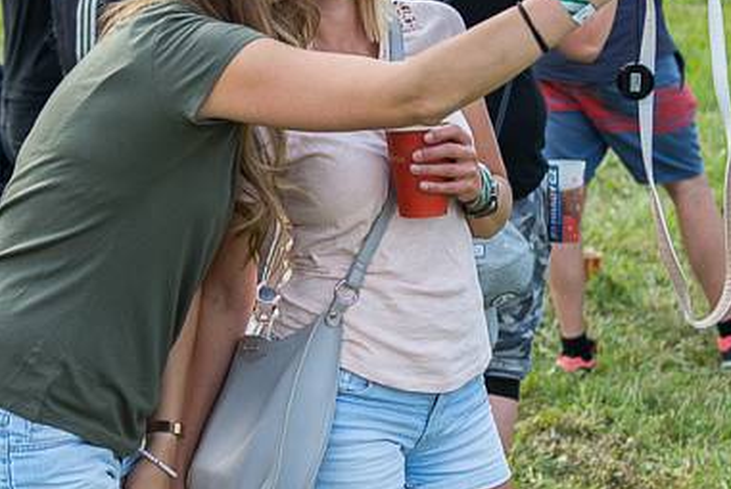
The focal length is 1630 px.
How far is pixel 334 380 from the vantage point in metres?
2.48

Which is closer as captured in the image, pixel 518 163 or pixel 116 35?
pixel 116 35

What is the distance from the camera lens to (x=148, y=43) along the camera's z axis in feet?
7.09

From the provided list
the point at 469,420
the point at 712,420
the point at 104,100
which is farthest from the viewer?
the point at 712,420

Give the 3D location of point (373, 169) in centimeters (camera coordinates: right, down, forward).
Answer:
(1, -12, 251)

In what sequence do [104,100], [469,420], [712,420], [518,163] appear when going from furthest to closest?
1. [712,420]
2. [518,163]
3. [469,420]
4. [104,100]

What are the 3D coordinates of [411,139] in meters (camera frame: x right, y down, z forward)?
(0.07, -0.16, 2.44)

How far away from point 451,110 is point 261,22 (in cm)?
34

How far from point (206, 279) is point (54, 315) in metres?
0.35

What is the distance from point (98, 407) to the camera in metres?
2.25

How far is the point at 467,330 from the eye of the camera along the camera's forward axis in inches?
103

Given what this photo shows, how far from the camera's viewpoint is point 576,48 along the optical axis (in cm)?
373

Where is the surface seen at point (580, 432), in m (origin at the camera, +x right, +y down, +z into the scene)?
(0.62, 0.55, 4.75)

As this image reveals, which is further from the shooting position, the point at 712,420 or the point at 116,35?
the point at 712,420

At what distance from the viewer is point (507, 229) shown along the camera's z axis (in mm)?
3181

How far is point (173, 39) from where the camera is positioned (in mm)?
2146

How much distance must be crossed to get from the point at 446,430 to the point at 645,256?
387 cm

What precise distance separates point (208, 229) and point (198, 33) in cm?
28

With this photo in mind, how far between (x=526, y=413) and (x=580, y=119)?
0.89 m

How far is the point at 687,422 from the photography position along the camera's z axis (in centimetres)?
475

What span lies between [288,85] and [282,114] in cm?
4

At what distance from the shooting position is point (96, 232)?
2.17 metres

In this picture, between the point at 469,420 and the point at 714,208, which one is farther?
the point at 714,208
